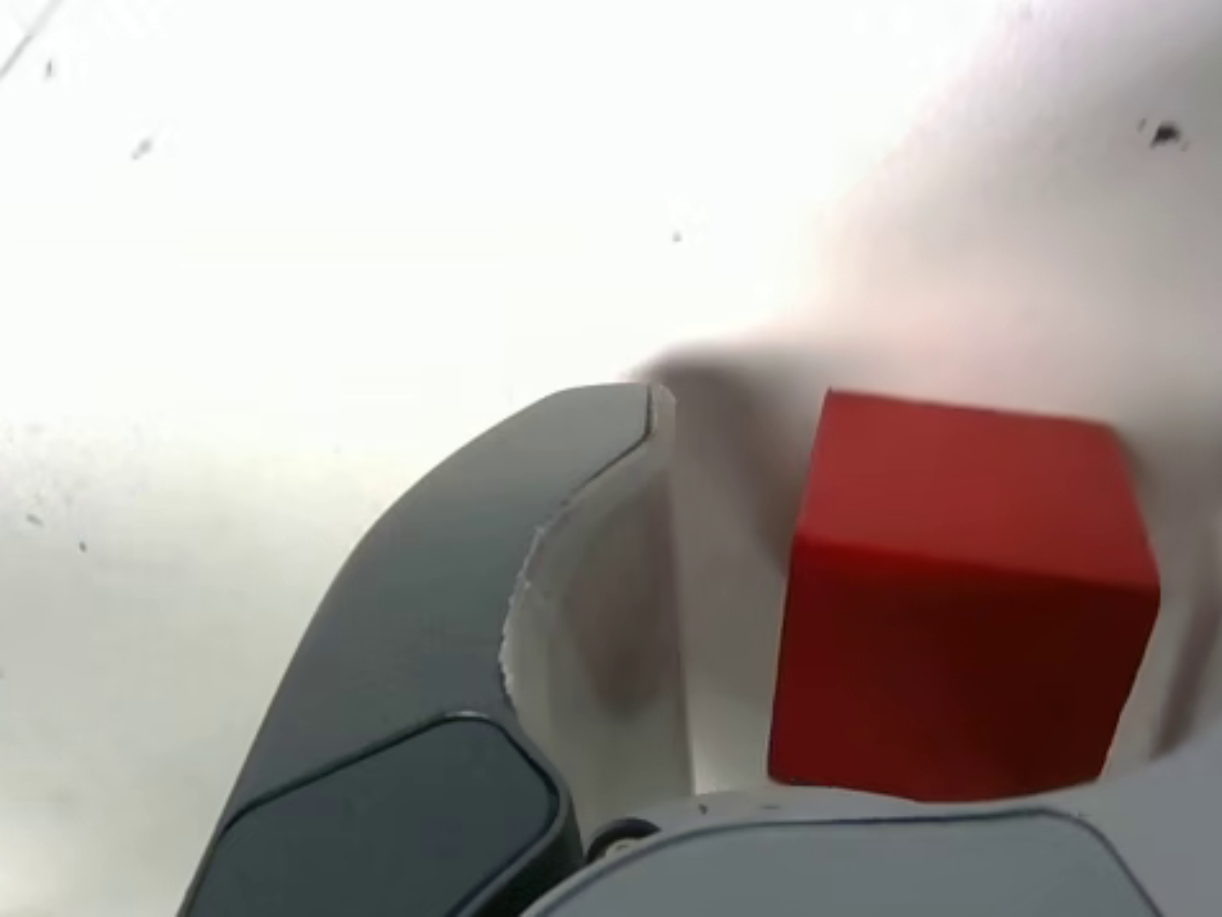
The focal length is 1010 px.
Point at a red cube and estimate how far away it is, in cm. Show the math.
Pixel: (963, 592)
Opposite edges: (789, 584), (1151, 628)
Size in the image = sqrt((1151 - 789)^2 + (628 - 584)^2) = 365 px
Actual size ≈ 4.0 cm
Distance from the camera = focal length * actual size / size in the image = 1010 * 4.0 / 365 = 11.1 cm
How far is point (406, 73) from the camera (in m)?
0.137
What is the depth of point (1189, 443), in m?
0.138
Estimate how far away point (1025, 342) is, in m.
0.136
